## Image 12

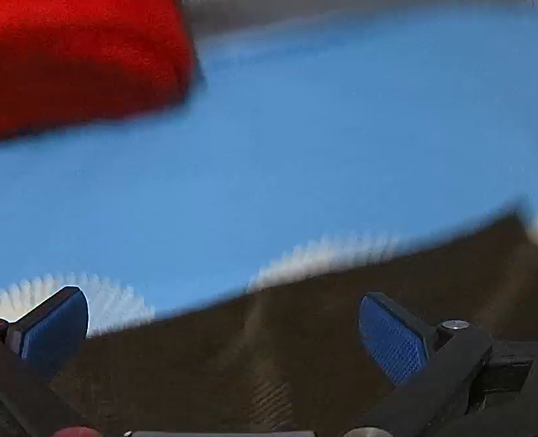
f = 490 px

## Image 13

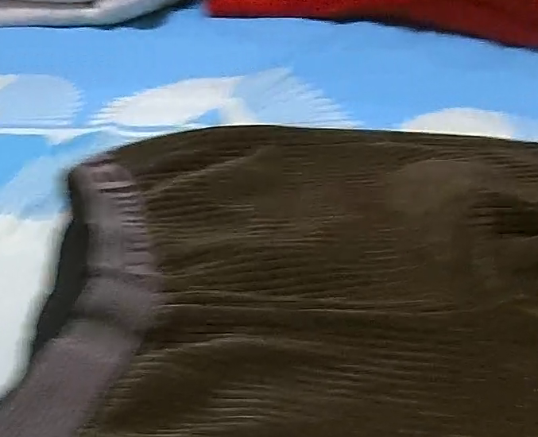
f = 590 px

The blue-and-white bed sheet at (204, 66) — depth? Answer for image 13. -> Looks like 69.2 cm.
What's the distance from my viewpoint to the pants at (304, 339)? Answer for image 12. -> It's roughly 42.7 cm from the lens.
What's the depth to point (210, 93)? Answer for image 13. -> About 61.8 cm.
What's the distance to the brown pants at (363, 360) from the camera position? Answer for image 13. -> Somewhere near 29.9 cm.
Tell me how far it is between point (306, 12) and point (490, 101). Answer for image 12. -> I'd say 41.9 cm.
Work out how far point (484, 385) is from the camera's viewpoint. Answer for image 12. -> About 8.5 cm from the camera.
